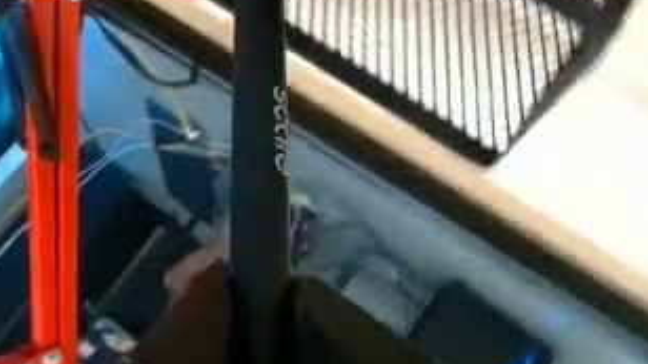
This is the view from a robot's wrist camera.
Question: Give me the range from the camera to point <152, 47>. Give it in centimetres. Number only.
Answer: 43.9

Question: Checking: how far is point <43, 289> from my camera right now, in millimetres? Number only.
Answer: 320

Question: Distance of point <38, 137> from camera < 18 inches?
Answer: Yes

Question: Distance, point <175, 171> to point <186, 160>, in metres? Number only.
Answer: 0.268

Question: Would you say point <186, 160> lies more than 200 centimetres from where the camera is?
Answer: Yes

